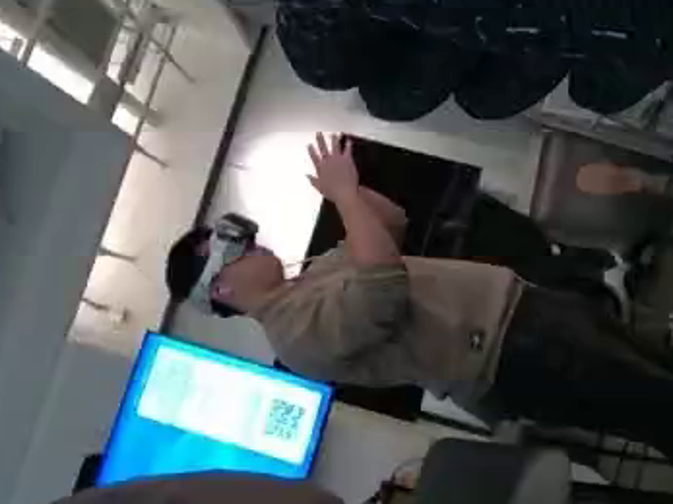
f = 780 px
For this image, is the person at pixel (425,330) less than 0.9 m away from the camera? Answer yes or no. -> no
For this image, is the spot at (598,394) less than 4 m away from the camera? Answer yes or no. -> yes
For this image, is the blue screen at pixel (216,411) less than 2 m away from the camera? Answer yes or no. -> no
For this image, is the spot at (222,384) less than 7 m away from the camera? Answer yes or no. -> yes
